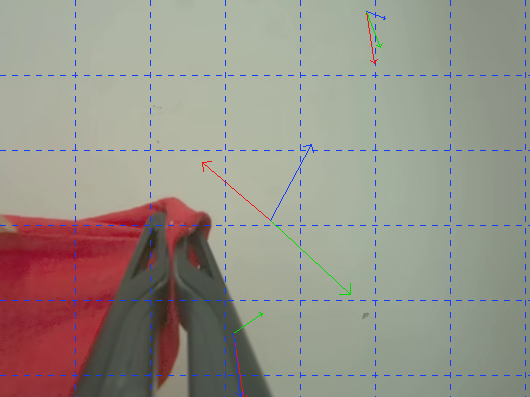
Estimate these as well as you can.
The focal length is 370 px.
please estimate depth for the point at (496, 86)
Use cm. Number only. 36.2
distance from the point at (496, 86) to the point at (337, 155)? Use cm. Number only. 15.7
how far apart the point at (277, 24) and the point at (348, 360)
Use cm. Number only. 29.6
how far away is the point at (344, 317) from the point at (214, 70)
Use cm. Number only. 24.0
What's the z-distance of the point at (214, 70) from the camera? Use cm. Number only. 30.3
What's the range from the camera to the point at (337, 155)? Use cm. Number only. 32.9
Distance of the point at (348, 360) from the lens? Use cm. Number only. 33.0
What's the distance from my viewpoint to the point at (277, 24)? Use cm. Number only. 31.7
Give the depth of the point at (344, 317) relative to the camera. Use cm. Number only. 32.9
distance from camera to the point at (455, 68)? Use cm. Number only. 35.5
